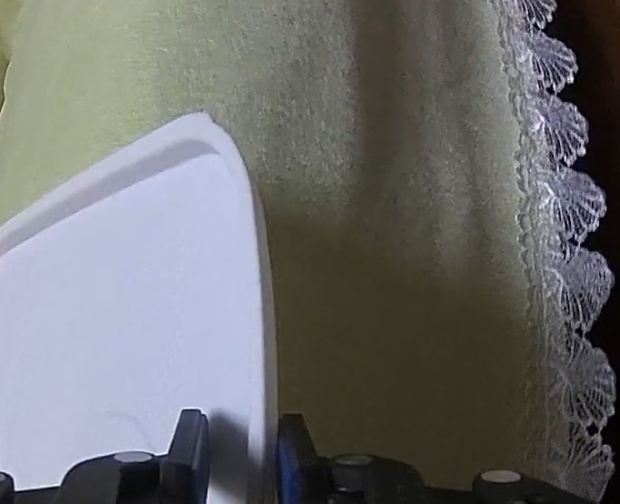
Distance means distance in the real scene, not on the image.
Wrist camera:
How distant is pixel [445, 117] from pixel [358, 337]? Estimated: 14.5 cm.
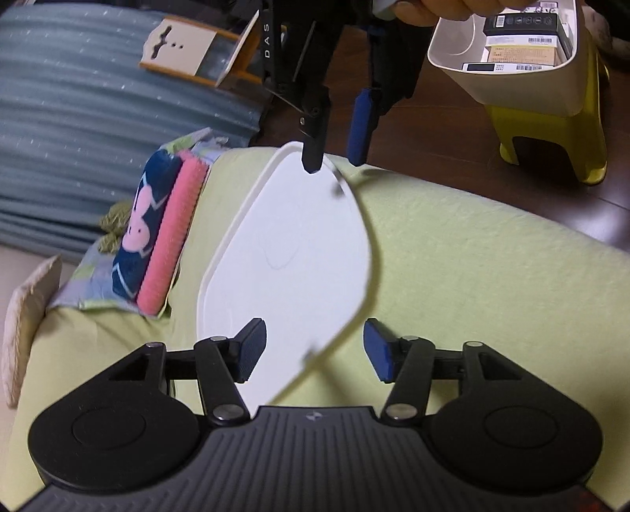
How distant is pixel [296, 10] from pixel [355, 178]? Estimated: 13.1 cm.
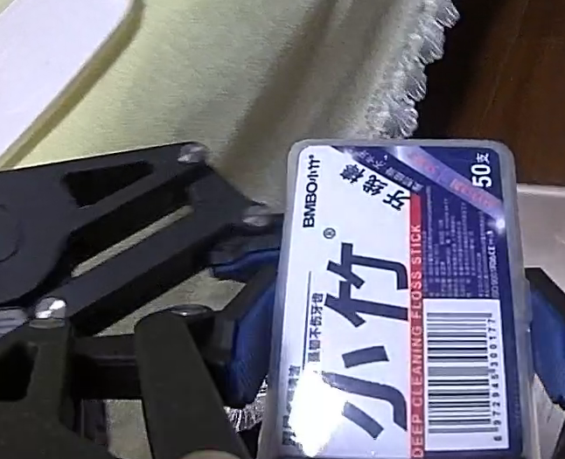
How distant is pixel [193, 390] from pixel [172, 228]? Estimated: 9.9 cm.
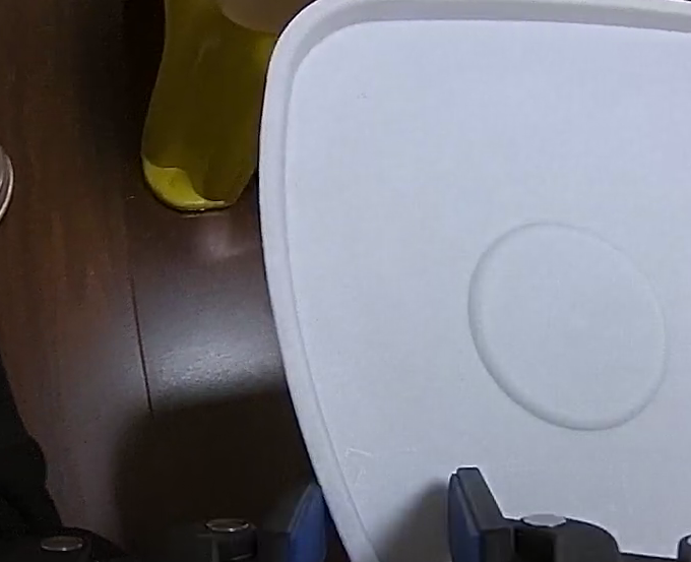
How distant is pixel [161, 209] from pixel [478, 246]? Estimated: 39.9 cm.
